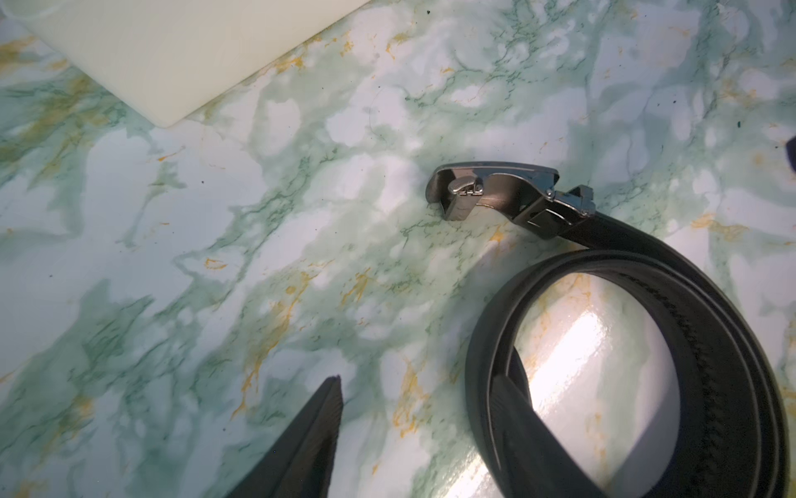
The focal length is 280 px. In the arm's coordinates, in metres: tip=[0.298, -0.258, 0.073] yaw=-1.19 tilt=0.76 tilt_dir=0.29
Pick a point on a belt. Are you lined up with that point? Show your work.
Belt: at (731, 447)
Where the gripper would land if lowered vertically: (401, 367)
Gap right in the image ≈ 0.163 m
Gap up in the image ≈ -0.036 m
Image right, in the arm's axes = (cos(yaw), sin(yaw)) = (cos(-1.19), sin(-1.19)) = (0.372, -0.928)
Image up, in the arm's axes = (-sin(yaw), cos(yaw)) = (0.928, 0.372)
Move = gap right * image right + gap up * image up = 0.163 * (0.372, -0.928) + (-0.036) * (0.928, 0.372) = (0.027, -0.165) m
New position = tip + move = (0.298, -0.258) + (0.027, -0.165) = (0.325, -0.423) m
Distance to move = sqrt(0.027^2 + (-0.165)^2) = 0.167 m
Lined up (within 0.02 m)? 0.167 >= 0.02, so no
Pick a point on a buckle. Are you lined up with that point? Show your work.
Buckle: at (512, 187)
Where the gripper would land if lowered vertically: (401, 367)
Gap right in the image ≈ 0.062 m
Gap up in the image ≈ 0.089 m
Image right, in the arm's axes = (cos(yaw), sin(yaw)) = (cos(-1.19), sin(-1.19)) = (0.372, -0.928)
Image up, in the arm's axes = (-sin(yaw), cos(yaw)) = (0.928, 0.372)
Move = gap right * image right + gap up * image up = 0.062 * (0.372, -0.928) + 0.089 * (0.928, 0.372) = (0.106, -0.024) m
New position = tip + move = (0.298, -0.258) + (0.106, -0.024) = (0.404, -0.282) m
Distance to move = sqrt(0.106^2 + (-0.024)^2) = 0.109 m
Lined up (within 0.02 m)? 0.109 >= 0.02, so no
